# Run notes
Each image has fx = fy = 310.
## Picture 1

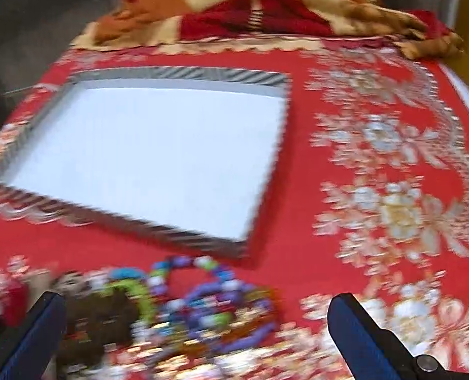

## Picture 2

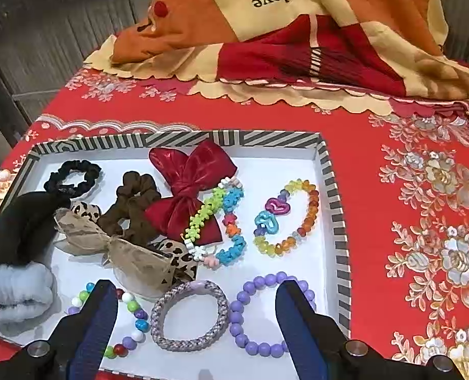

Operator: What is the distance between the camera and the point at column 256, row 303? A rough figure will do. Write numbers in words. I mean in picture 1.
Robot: Twenty-two centimetres.
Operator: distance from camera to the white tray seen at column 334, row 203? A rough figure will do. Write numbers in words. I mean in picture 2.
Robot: Twenty-six centimetres.
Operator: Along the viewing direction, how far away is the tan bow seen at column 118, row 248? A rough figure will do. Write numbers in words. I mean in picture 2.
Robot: Twenty-three centimetres.
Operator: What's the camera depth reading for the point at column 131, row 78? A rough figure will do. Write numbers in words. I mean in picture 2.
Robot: Forty-six centimetres.
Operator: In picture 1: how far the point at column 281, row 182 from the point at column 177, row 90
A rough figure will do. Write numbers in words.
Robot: Twenty centimetres.
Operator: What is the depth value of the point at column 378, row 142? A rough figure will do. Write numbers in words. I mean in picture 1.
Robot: Thirty-three centimetres.
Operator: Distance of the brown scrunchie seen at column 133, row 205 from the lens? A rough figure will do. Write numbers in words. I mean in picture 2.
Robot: Twenty-seven centimetres.
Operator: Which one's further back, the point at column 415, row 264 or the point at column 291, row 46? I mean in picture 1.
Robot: The point at column 291, row 46.
